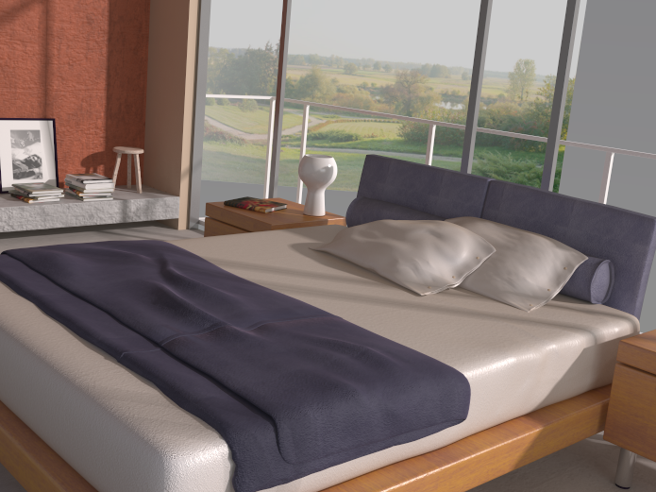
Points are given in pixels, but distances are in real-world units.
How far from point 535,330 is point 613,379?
34cm

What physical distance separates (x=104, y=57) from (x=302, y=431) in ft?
16.8

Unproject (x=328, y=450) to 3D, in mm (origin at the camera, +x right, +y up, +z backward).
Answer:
(2, -538, -2208)

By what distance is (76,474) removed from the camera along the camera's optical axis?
2.28 m

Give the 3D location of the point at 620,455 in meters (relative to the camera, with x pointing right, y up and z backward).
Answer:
(1.08, -0.77, -3.14)

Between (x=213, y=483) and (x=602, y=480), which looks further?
(x=602, y=480)

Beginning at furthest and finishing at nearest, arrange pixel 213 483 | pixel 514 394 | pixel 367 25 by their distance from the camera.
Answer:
1. pixel 367 25
2. pixel 514 394
3. pixel 213 483

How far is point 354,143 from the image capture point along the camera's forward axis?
77.2 ft

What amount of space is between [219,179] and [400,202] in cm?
1958

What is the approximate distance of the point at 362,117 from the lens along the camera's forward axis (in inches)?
921

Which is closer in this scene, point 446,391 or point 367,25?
point 446,391

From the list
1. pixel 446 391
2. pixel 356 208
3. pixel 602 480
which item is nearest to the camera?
pixel 446 391

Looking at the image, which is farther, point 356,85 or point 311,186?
point 356,85

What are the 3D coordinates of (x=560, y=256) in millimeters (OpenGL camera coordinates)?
(962, -42, -3505)

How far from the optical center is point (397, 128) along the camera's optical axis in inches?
926

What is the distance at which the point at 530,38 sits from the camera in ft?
75.8

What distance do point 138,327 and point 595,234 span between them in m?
2.02

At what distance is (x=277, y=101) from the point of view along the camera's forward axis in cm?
583

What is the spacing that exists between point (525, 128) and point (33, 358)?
2250 centimetres

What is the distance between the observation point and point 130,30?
664 centimetres

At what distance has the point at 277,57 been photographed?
22893 millimetres

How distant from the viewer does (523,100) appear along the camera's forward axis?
925 inches

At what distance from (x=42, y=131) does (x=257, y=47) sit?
17.1 metres
